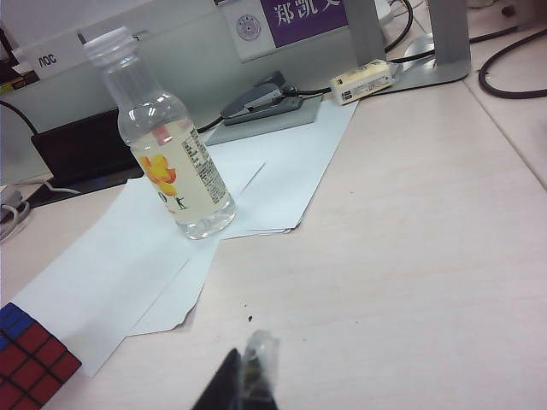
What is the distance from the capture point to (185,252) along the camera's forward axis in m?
0.394

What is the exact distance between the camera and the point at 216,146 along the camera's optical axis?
23.45 inches

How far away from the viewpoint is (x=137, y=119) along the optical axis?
1.113ft

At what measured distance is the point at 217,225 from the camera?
0.398m

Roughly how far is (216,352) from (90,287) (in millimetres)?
196

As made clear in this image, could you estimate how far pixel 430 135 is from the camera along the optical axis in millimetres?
412

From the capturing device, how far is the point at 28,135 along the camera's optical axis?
29.74 inches

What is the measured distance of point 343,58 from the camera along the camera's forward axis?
59.4 centimetres

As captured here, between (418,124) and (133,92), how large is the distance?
301 mm

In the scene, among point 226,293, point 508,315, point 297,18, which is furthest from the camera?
point 297,18

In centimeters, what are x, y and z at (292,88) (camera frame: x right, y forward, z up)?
(2.3, 62.4, 18.5)

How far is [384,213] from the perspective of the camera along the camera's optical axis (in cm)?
33.7

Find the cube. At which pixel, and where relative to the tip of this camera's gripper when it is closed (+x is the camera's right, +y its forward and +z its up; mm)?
(26, 354), offset (-176, 188, -73)

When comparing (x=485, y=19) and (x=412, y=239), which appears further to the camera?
(x=485, y=19)

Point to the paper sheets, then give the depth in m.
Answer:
(112,266), 0.422 m

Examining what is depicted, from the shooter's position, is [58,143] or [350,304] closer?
[350,304]

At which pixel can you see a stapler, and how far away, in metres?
[261,94], 0.604 metres

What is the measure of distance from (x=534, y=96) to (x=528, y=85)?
0.031 meters

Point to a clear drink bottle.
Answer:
[170,155]

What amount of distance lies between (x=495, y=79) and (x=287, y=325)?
1.285ft

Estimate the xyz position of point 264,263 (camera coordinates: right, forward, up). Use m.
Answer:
(-0.012, 0.338, -0.052)
